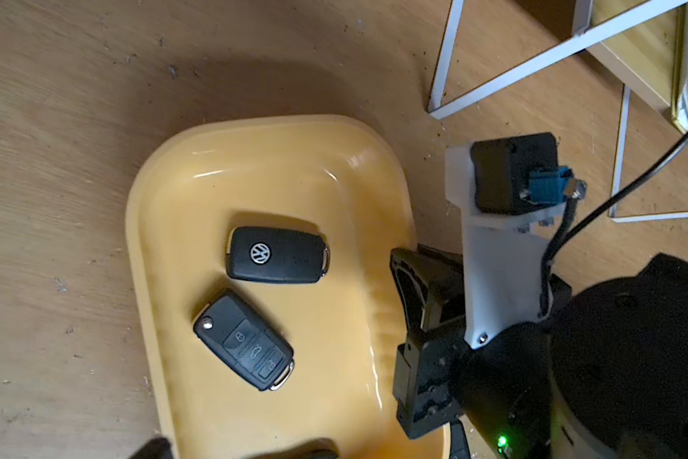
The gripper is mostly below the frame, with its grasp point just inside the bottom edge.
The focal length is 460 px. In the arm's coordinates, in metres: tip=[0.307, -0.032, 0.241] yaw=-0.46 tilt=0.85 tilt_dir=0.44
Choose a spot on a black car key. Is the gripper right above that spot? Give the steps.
Black car key: at (237, 334)
Where the gripper would land: (177, 340)
Gap right in the image ≈ 0.032 m
Gap up in the image ≈ 0.003 m
Image right, in the arm's axes = (cos(yaw), sin(yaw)) = (cos(-0.46), sin(-0.46)) = (0.896, -0.444)
Image up, in the arm's axes = (-sin(yaw), cos(yaw)) = (0.444, 0.896)
Move = gap right × image right + gap up × image up = 0.032 × (0.896, -0.444) + 0.003 × (0.444, 0.896) = (0.030, -0.012) m
New position = tip + move = (0.307, -0.032) + (0.030, -0.012) = (0.337, -0.044) m
Length of the move = √(0.030² + (-0.012)²) = 0.032 m
Lined up (within 0.02 m)? 0.032 ≥ 0.02, so no
